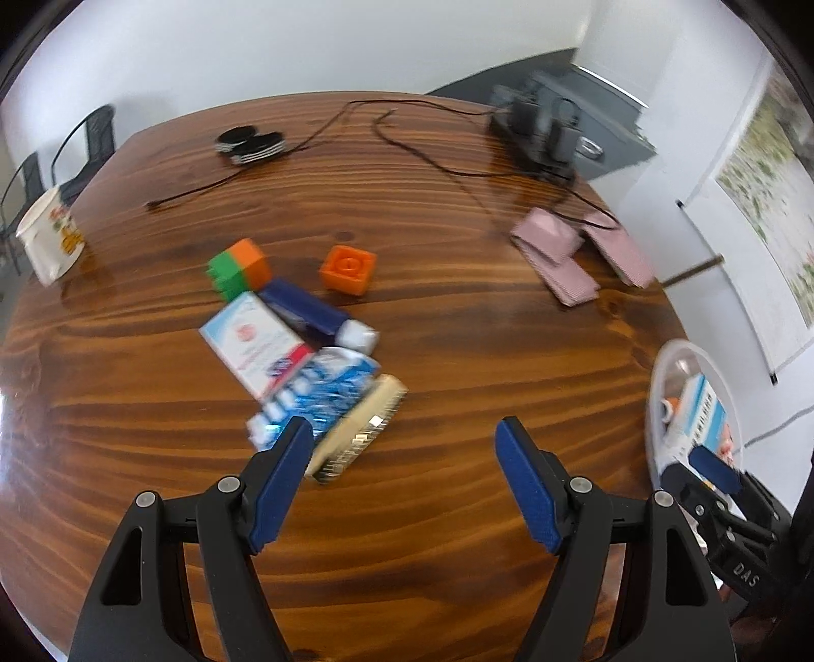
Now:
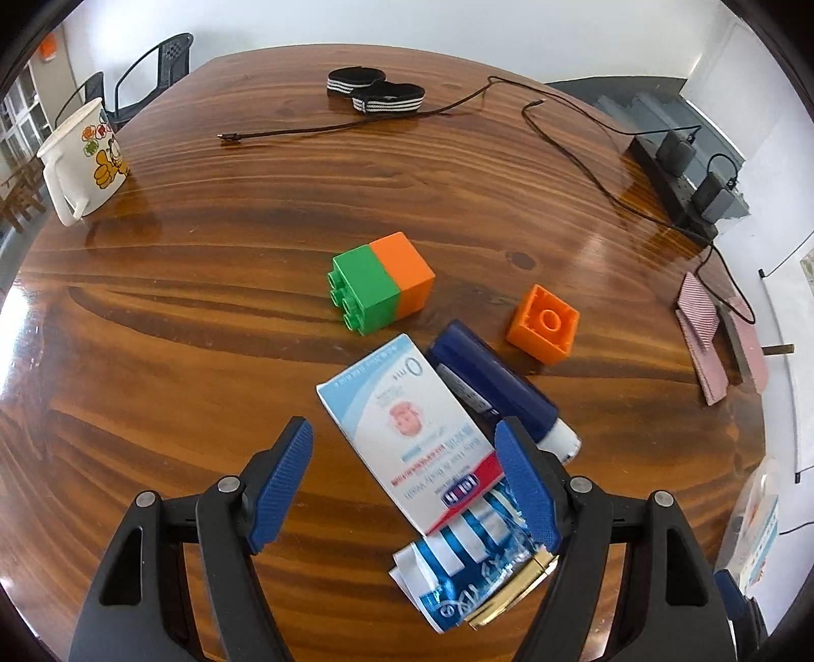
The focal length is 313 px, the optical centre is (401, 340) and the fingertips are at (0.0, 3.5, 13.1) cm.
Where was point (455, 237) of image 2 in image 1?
[297, 234]
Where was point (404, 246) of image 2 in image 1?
[247, 244]
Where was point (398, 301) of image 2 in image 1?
[245, 275]
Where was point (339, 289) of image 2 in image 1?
[215, 278]
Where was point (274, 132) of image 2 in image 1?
[182, 194]
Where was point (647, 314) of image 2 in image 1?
[476, 248]
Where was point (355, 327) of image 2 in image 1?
[229, 299]
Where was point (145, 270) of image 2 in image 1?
[106, 302]
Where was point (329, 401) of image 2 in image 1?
[207, 333]
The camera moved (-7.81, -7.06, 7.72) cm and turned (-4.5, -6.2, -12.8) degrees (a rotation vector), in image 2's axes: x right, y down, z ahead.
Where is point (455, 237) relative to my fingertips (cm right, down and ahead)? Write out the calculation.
Match in image 1: (297, 234)
Lens distortion: too large to triangulate
Estimated depth ~ 19.4 cm
Right of the camera ~ 3.5 cm
Down from the camera ~ -6.7 cm
From the fingertips = (right, down, depth) - fingertips = (3.5, -6.7, 19.4) - (0.0, 3.5, 13.1) = (3.5, -10.2, 6.3) cm
Between the fingers? no
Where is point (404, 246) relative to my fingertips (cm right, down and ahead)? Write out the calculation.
Match in image 1: (247, 244)
Lens distortion: too large to triangulate
Estimated depth ~ 14.6 cm
Right of the camera = (x - centre x) * depth / focal length = (404 - 401) * 14.6 / 313 = 0.1 cm
Down from the camera = (y - centre y) * depth / focal length = (246 - 340) * 14.6 / 313 = -4.4 cm
From the fingertips = (right, down, depth) - fingertips = (0.1, -4.4, 14.6) - (0.0, 3.5, 13.1) = (0.1, -7.9, 1.5) cm
Between the fingers? no
